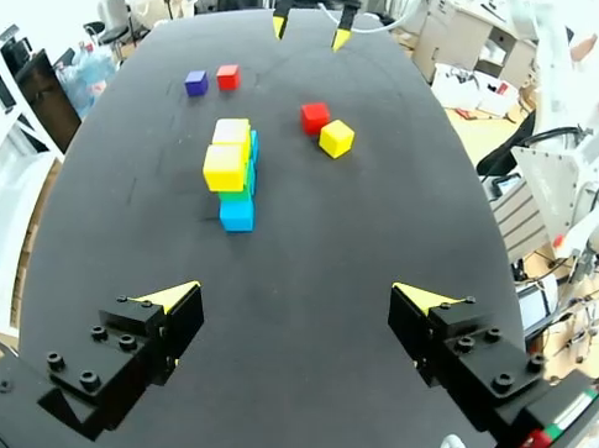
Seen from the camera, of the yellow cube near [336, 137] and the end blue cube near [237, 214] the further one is the yellow cube.
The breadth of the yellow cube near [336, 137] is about 4 centimeters.
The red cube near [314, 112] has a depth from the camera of 34 centimeters.
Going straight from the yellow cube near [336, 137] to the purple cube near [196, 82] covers 25 centimeters.
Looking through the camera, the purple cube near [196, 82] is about 38 centimeters away.
